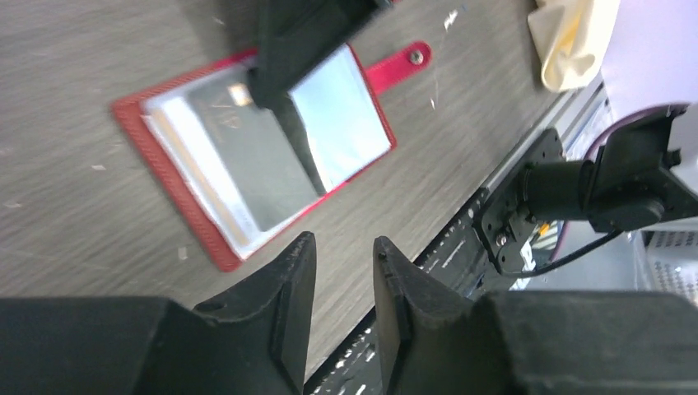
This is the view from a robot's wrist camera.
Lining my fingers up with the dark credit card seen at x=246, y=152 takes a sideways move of 5.5 cm to the left.
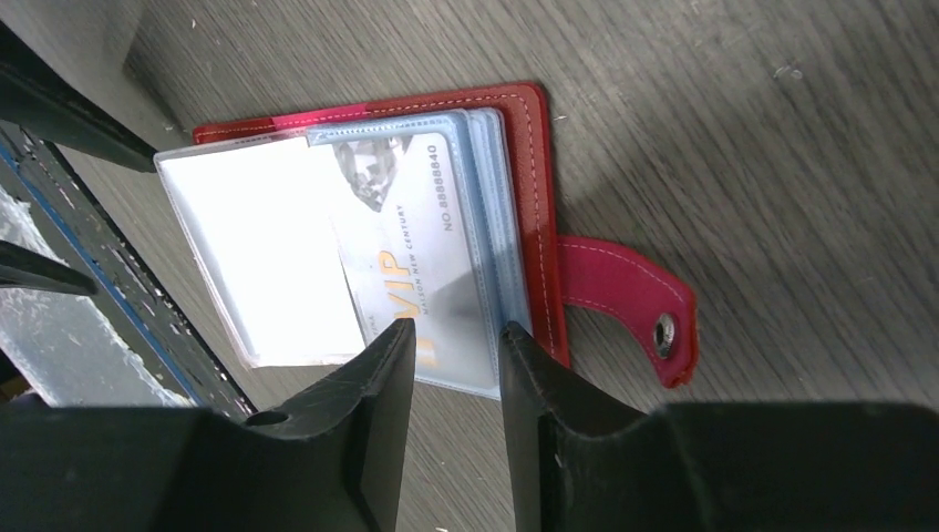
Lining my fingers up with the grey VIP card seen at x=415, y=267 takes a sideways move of 1.2 cm to the left.
